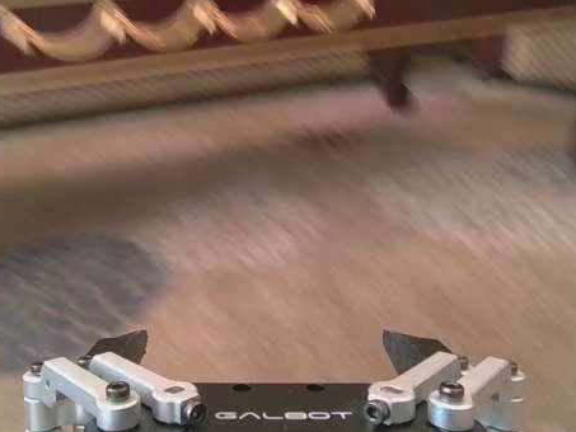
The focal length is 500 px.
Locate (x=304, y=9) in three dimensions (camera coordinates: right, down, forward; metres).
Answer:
(0.021, -0.275, 0.671)

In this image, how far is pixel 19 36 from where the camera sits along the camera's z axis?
0.558 meters

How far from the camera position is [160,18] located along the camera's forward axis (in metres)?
0.614

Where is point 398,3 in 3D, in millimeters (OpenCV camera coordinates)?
(156, -302, 726)

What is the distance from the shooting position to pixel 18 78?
0.572 m

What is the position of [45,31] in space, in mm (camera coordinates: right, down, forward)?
(-288, -220, 568)

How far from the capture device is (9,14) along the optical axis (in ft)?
1.783

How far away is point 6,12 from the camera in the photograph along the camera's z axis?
541mm

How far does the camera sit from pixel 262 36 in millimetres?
671

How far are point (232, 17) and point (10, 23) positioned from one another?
26.7 cm

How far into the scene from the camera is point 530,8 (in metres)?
0.820

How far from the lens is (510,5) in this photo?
0.809 metres

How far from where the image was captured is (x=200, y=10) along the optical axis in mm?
620
